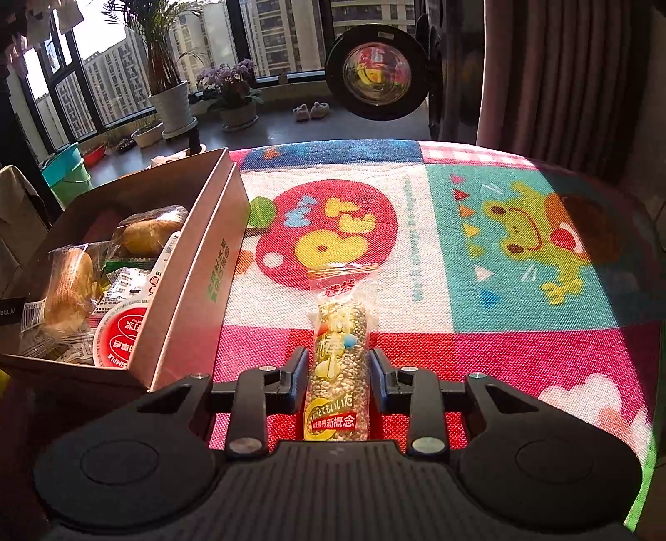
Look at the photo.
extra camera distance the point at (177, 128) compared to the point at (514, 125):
155 centimeters
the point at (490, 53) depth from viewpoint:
34 centimeters
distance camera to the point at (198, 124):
211 centimeters
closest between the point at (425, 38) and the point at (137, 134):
the point at (425, 38)
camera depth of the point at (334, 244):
24 centimeters
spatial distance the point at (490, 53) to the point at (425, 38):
139 centimeters
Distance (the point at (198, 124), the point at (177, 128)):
20 centimeters
